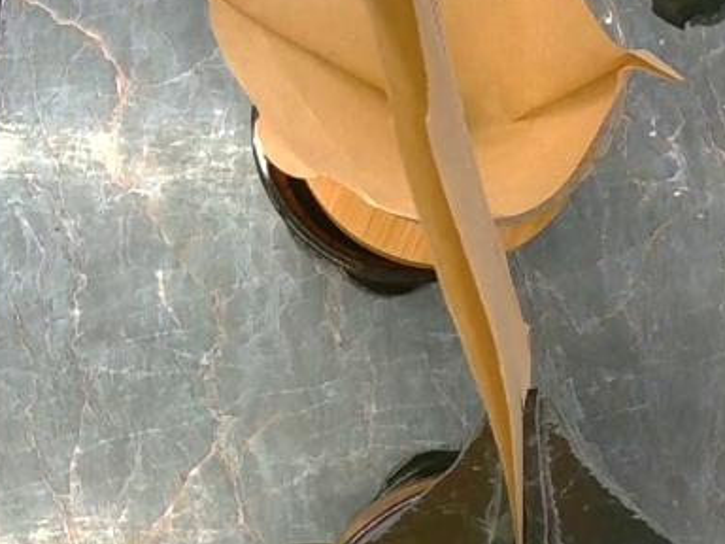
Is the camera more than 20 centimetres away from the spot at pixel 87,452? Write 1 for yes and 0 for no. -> 1
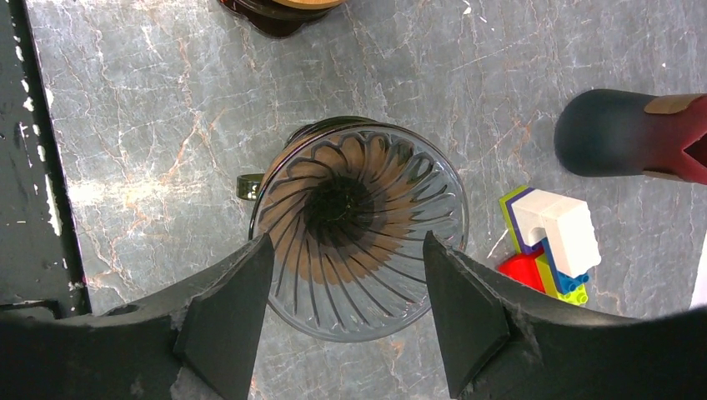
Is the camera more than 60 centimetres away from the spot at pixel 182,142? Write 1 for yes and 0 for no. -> 0
